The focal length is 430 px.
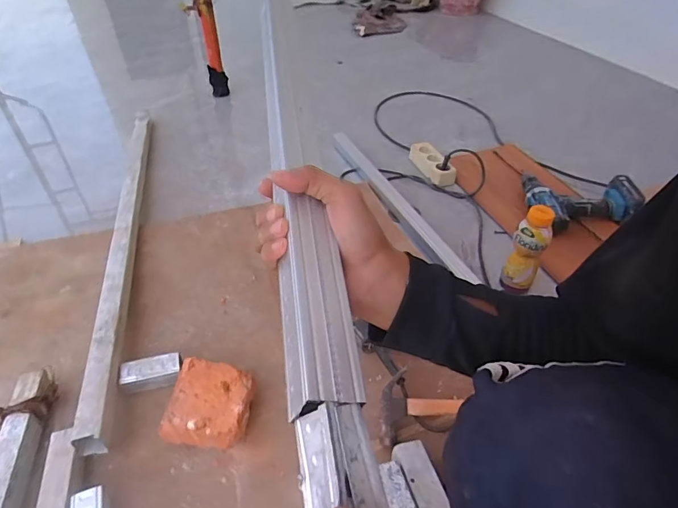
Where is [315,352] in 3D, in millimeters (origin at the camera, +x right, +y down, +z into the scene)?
(-13, 55, 242)

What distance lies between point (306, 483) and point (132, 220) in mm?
808

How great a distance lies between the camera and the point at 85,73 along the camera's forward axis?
1.757m

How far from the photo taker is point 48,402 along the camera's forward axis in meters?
0.617

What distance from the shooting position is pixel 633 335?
0.995ft

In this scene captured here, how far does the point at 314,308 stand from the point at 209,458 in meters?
0.439

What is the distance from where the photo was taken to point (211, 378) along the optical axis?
619 millimetres

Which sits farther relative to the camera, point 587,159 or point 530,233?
point 587,159

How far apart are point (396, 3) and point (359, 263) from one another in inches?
96.94

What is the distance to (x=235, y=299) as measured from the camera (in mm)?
796

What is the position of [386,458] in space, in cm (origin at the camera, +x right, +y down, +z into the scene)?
(6.4, 27.4, 58.1)

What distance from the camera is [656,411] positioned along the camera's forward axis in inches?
8.64

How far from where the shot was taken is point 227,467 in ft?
1.900

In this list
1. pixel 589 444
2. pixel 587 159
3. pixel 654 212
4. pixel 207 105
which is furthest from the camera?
pixel 207 105

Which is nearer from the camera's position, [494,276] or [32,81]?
[494,276]

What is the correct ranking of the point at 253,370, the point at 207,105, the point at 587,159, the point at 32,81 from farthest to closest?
the point at 32,81 > the point at 207,105 > the point at 587,159 > the point at 253,370

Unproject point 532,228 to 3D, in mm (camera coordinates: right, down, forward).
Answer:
(323, -42, 724)

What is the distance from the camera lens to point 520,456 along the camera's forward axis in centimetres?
20.2

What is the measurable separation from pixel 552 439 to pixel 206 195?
38.38 inches

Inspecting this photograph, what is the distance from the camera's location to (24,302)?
30.91 inches

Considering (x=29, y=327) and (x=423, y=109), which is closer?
(x=29, y=327)

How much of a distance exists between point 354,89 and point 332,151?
21.25 inches

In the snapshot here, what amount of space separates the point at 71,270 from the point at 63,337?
0.560 ft
